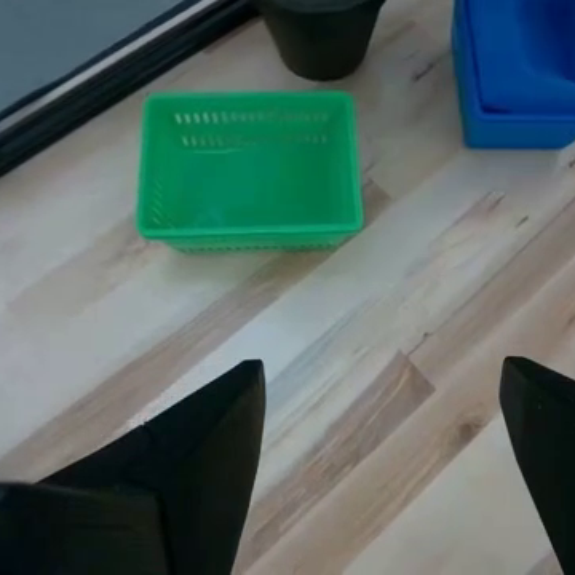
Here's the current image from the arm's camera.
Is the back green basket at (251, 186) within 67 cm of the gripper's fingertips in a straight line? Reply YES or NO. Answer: YES.
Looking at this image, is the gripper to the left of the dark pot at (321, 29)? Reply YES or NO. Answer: NO.
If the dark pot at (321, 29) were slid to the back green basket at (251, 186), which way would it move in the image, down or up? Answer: Down.
